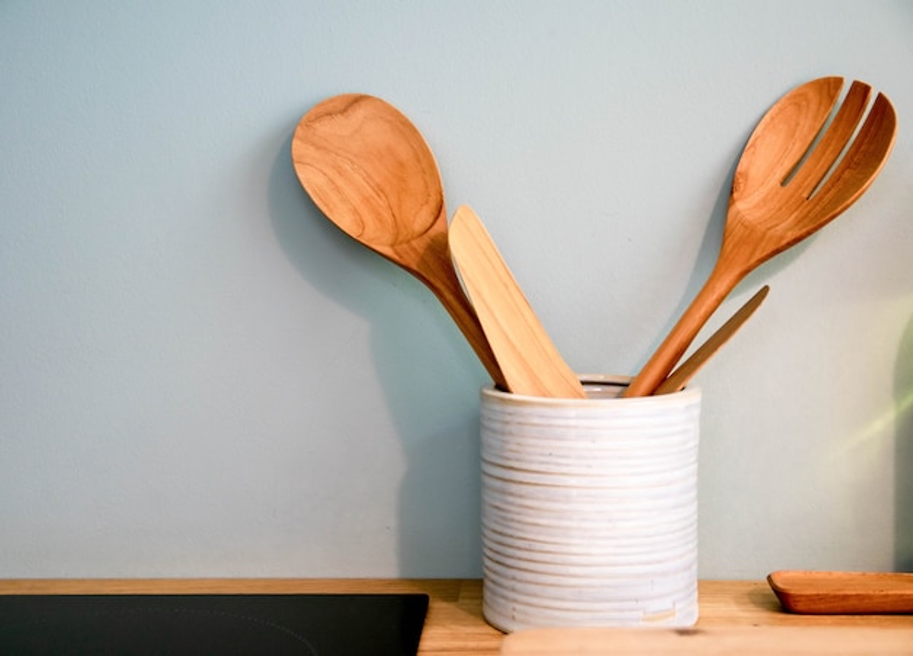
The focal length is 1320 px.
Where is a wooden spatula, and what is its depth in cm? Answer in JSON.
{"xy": [508, 315], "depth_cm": 79.0}
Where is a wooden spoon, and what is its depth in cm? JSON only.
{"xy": [785, 194], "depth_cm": 84.5}
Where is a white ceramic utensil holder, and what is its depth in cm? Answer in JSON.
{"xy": [589, 508], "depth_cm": 75.2}
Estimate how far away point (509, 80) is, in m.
0.86
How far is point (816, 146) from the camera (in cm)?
85.2
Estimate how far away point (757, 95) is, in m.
0.86
